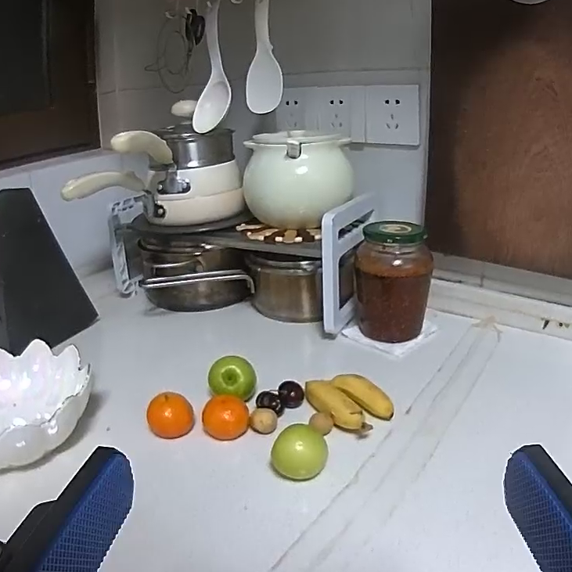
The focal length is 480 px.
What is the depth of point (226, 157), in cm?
70.1
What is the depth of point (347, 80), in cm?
67.1
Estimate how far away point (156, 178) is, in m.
0.677
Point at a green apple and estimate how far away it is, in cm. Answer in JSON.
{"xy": [231, 377], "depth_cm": 48.8}
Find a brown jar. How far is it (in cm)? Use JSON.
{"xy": [393, 283], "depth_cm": 58.1}
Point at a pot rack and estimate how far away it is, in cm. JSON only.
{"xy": [347, 267], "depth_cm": 62.5}
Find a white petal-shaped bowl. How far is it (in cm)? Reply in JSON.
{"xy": [10, 412], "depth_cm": 46.4}
